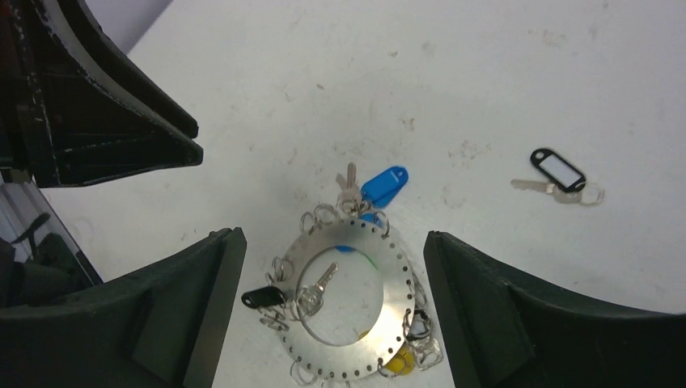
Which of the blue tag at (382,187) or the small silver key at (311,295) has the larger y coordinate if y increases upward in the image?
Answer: The blue tag
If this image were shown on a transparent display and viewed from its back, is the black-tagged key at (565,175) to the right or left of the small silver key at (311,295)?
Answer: Left
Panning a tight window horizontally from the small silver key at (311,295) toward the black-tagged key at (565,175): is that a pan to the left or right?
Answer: Right
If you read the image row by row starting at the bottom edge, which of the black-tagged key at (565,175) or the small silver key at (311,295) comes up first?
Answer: The small silver key
